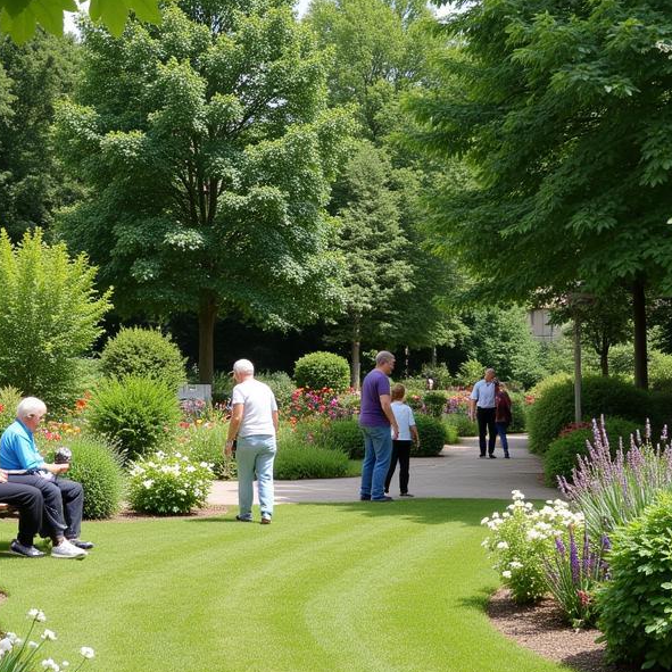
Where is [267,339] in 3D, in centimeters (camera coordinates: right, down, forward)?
(-310, 18, 4377)

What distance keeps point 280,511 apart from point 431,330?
27107 mm

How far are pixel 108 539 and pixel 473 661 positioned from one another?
5209mm

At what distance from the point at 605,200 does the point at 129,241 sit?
17.1 metres

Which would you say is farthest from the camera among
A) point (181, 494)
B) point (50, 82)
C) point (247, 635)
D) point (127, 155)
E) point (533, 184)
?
point (50, 82)

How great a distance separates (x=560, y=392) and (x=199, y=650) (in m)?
14.3

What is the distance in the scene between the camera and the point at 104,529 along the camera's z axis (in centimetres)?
1071

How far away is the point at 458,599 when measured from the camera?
7596 millimetres

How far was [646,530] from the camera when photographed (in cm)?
590

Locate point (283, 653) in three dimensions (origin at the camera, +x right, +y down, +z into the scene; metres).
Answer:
(-0.33, 2.03, 6.06)

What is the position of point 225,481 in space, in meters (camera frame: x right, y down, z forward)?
(-1.84, 2.42, 15.92)

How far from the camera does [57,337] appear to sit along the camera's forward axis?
67.2 ft

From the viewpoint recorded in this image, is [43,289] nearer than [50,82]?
Yes

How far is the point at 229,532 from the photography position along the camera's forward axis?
1063cm

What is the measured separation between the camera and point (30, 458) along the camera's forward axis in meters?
9.04

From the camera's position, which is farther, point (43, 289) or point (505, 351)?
point (505, 351)

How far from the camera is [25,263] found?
20597 millimetres

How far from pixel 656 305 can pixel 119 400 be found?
17.6 m

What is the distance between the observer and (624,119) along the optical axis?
13639mm

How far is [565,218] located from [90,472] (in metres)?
7.39

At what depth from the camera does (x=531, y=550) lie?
7.37 metres

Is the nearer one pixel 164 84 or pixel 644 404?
pixel 644 404

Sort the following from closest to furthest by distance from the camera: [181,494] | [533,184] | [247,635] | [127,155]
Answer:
[247,635] < [181,494] < [533,184] < [127,155]
